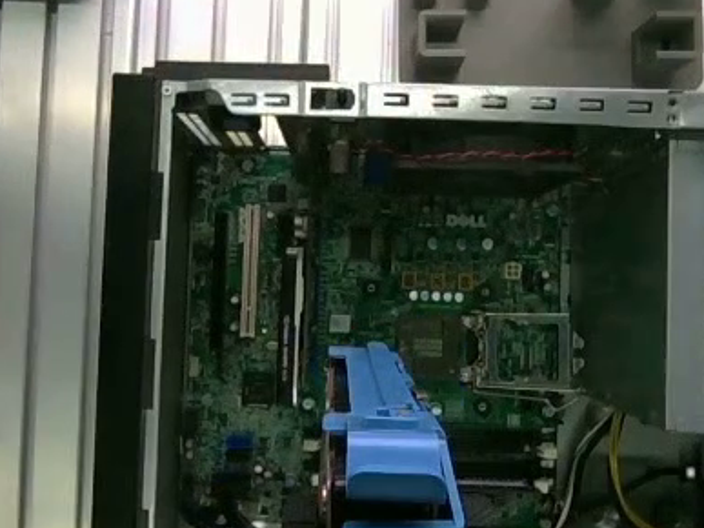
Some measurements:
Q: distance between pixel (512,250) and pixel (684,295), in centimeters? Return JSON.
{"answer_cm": 15.1}
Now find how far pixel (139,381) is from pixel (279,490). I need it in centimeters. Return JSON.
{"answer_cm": 18.5}
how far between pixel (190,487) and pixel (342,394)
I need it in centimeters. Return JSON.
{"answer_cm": 30.2}
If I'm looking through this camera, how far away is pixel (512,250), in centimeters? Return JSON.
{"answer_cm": 47.8}
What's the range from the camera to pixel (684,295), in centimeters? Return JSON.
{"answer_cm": 33.7}
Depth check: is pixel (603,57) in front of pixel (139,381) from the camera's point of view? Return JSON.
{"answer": false}
